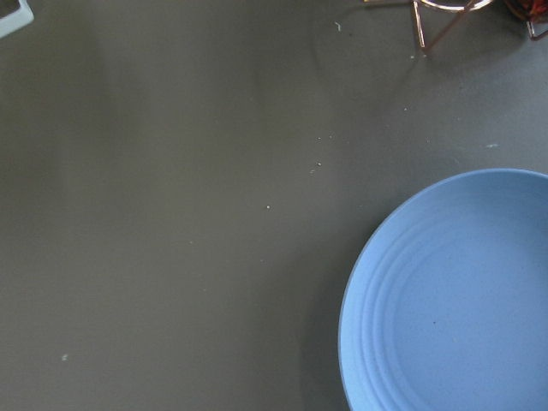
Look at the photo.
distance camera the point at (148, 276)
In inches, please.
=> 11 in
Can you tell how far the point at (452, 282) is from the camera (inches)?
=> 11 in
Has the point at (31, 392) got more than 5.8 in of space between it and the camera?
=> Yes
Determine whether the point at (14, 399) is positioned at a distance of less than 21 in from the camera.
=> Yes
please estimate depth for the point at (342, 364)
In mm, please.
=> 257 mm
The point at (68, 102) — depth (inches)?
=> 11 in
